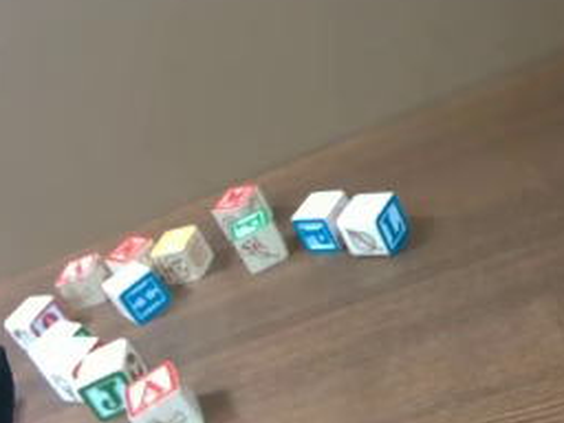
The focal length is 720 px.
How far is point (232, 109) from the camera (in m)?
0.62
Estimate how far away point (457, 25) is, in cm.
60.6
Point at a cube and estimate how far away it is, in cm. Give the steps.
Location: (371, 219)
Edge pixels: (338, 223), (406, 223)
Apparent size = 406 - 338 = 68 px
Physical size ≈ 4.3 cm
Depth = focal length · physical size / apparent size = 720 · 4.3 / 68 = 45.5 cm
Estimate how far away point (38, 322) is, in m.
0.52
